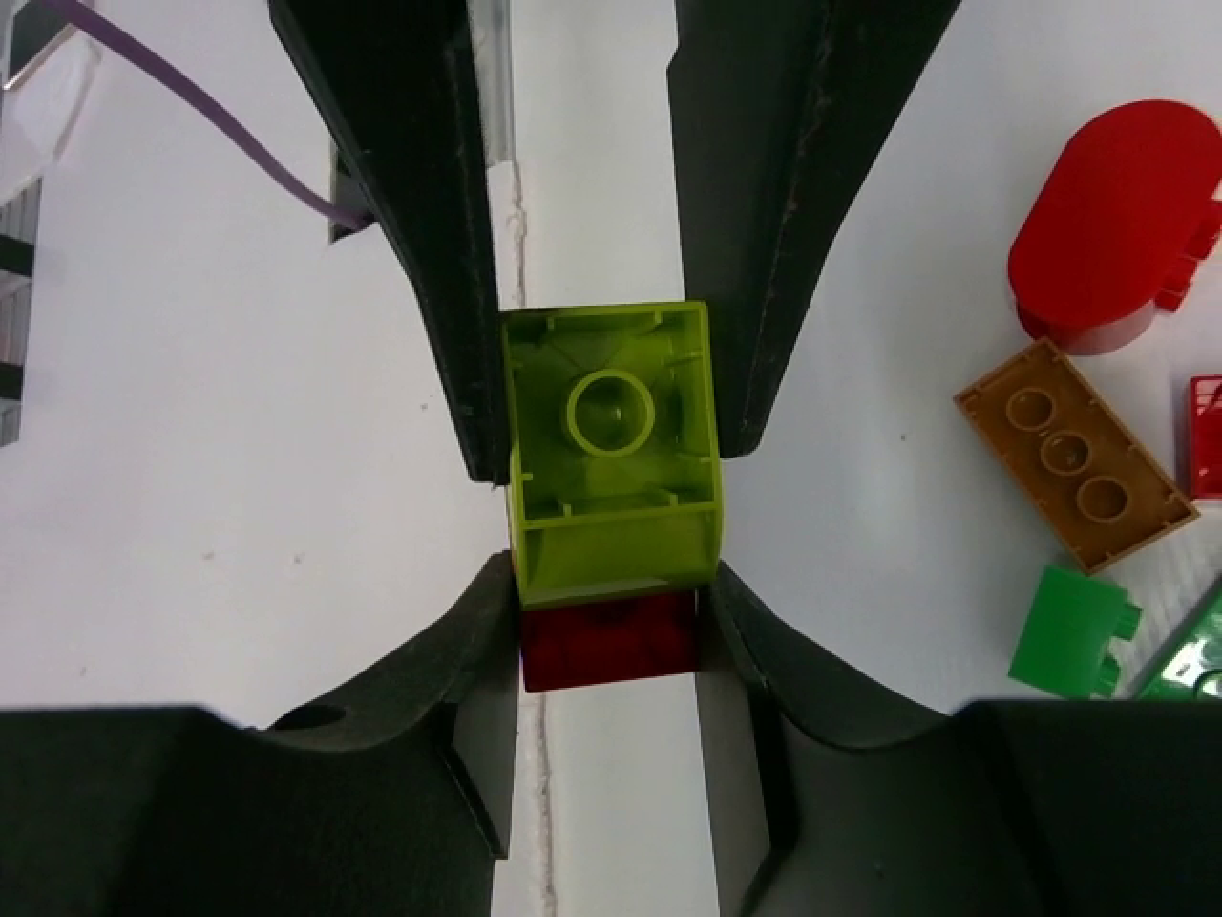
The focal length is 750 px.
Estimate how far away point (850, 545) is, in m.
0.252
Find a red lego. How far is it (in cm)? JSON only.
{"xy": [1117, 230], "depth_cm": 19.6}
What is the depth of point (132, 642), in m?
0.471
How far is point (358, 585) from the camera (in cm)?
36.7
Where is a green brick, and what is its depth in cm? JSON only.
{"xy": [613, 463], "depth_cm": 11.7}
